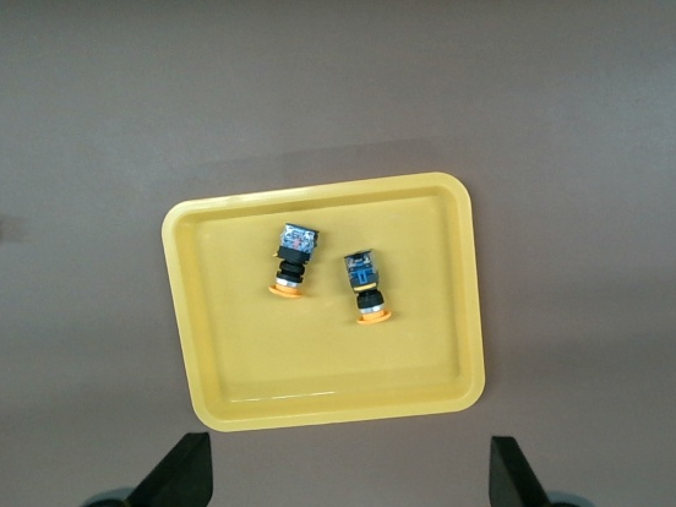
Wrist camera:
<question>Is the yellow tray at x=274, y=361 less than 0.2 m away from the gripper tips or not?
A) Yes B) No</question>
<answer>B</answer>
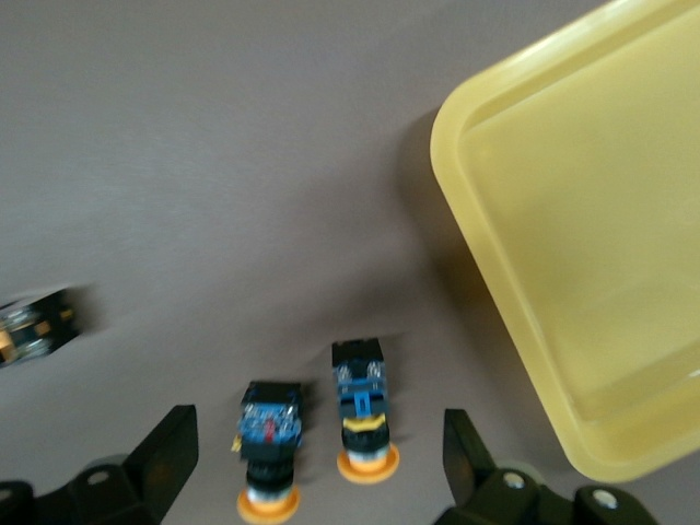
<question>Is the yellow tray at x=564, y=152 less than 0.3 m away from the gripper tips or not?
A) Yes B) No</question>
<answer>A</answer>
